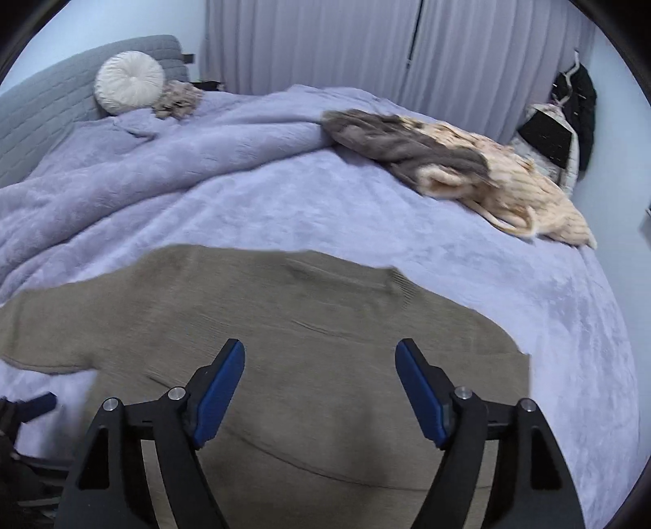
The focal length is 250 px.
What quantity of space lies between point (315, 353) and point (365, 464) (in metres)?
0.11

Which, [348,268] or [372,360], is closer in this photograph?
[372,360]

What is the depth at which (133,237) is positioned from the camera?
293 millimetres

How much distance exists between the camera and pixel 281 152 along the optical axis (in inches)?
18.14

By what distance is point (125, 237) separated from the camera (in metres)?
0.30

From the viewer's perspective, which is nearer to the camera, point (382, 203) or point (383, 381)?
point (383, 381)

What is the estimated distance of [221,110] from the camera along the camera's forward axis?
856mm

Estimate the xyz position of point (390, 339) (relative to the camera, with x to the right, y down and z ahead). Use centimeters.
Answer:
(7.0, 5.9, 23.3)

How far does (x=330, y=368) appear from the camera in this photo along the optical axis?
0.21 metres

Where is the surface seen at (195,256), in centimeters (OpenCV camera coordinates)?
(-14.0, -2.6, 26.2)

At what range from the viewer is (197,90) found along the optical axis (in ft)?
2.72

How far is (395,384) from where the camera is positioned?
0.670 ft

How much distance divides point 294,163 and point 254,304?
13.09 inches

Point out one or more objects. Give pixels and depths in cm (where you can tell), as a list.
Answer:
- big bed (427, 227): 34.3 cm
- round pillow (129, 81)
- purple blanket (162, 171): 33.0 cm

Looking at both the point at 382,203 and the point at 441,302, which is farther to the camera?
the point at 382,203

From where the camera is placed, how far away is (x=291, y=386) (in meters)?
0.20

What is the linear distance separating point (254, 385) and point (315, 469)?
8.6 centimetres

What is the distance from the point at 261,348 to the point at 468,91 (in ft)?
5.70
